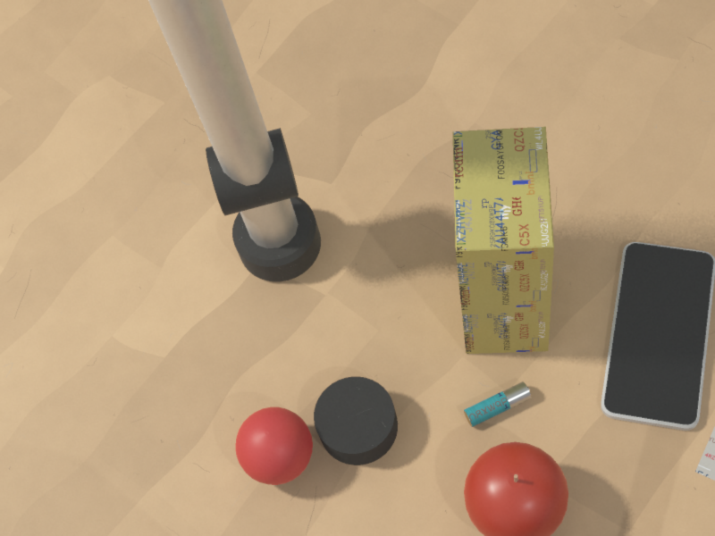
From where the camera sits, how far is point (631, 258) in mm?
947

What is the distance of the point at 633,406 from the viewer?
89.3 cm

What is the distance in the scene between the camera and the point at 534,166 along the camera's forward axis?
2.633ft

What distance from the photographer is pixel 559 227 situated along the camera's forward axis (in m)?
0.976

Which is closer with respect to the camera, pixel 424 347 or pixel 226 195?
pixel 226 195

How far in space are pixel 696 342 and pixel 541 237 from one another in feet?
0.668

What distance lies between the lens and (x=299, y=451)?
871mm

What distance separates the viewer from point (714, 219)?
0.963 meters

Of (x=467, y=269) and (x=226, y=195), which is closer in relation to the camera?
(x=467, y=269)

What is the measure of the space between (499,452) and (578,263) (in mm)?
195

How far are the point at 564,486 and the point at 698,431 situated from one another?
125 mm

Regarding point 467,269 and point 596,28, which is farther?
point 596,28

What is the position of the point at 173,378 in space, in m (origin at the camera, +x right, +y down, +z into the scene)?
(-0.145, 0.087, 0.956)

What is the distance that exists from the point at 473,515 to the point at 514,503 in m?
0.035

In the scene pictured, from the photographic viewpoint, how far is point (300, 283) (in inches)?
38.60

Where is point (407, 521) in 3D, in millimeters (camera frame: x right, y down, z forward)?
(37, 184, 883)

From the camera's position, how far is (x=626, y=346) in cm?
91.5
